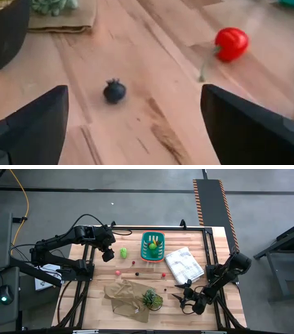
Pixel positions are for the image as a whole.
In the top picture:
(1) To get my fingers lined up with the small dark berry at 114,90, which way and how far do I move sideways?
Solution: Left 0.9 centimetres.
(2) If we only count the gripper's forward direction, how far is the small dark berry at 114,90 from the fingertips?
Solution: 5.8 centimetres.
